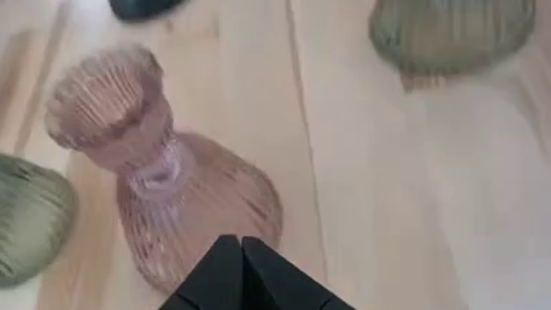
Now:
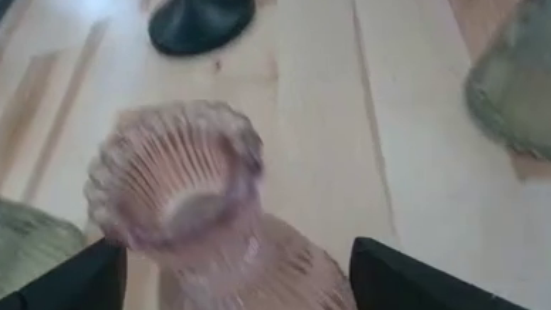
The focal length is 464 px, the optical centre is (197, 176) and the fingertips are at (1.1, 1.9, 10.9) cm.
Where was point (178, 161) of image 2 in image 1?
[112, 92]
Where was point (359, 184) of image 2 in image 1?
[284, 112]
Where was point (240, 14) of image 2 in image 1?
out of view
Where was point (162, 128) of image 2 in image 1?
[98, 69]
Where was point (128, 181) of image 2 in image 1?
[76, 109]
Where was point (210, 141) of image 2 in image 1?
[131, 74]
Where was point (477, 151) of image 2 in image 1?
[376, 74]
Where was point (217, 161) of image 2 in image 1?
[137, 87]
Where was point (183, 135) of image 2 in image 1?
[113, 72]
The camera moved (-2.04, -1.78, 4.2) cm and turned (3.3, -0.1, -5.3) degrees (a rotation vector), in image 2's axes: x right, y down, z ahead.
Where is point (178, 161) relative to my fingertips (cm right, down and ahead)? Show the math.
In image 1: (112, 92)
Lens distortion: small
Corrected for the turn = (112, 92) rotated by (-3.3, 0.1, 5.3) degrees = (120, 112)
Parallax in x = 120 - 178 = -58 px
Pixels from centre = 120 - 197 = -77 px
Depth = (focal length * move right - pixels from centre * move ahead) / parallax = (464 * (-2.04) - (-77) * 4.2) / (-58) = (-946.56 - (-323.4)) / (-58) = -623.16 / (-58) = 10.7 cm
Right of the camera = (x - centre x) * depth / focal length = (178 - 197) * 10.7 / 464 = -0.4 cm
Down from the camera = (y - centre y) * depth / focal length = (161 - 176) * 10.7 / 464 = -0.3 cm
Offset = (right, down, depth) - fingertips = (-0.4, -0.3, 10.7) - (1.1, 1.9, 10.9) = (-1.5, -2.2, -0.2) cm
Would the fingertips close on that exact spot? no
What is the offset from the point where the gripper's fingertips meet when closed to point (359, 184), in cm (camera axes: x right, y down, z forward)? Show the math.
In image 1: (284, 112)
Lens distortion: small
Corrected for the turn = (284, 112) rotated by (-3.3, 0.1, 5.3) degrees = (289, 147)
Parallax in x = 289 - 359 = -70 px
Pixels from centre = 289 - 197 = 92 px
Depth = (focal length * move right - pixels from centre * move ahead) / parallax = (464 * (-2.04) - 92 * 4.2) / (-70) = (-946.56 - 386.4) / (-70) = -1332.96 / (-70) = 19.0 cm
Right of the camera = (x - centre x) * depth / focal length = (359 - 197) * 19.0 / 464 = 6.6 cm
Down from the camera = (y - centre y) * depth / focal length = (184 - 176) * 19.0 / 464 = 0.3 cm
Offset = (right, down, depth) - fingertips = (6.6, 0.3, 19.0) - (1.1, 1.9, 10.9) = (5.5, -1.6, 8.1) cm
Would the fingertips close on that exact spot? no
